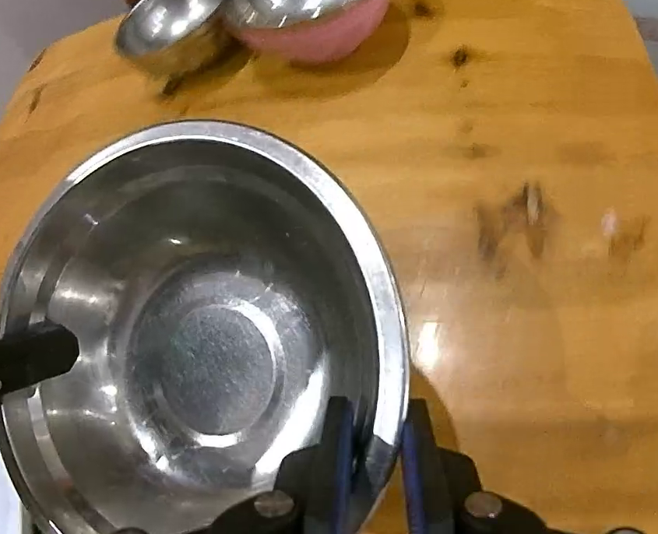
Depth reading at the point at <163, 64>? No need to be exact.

33 cm

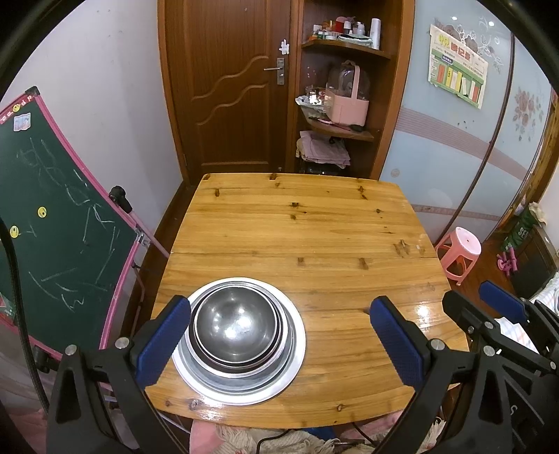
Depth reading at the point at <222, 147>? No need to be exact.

149 cm

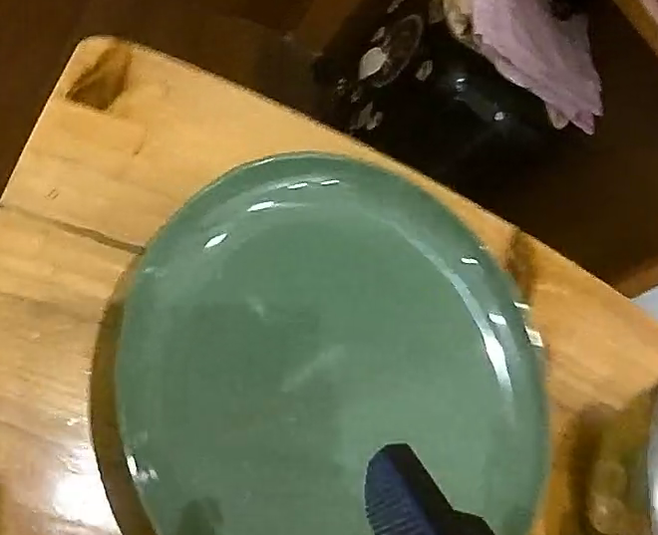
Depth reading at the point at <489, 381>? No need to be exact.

24 cm

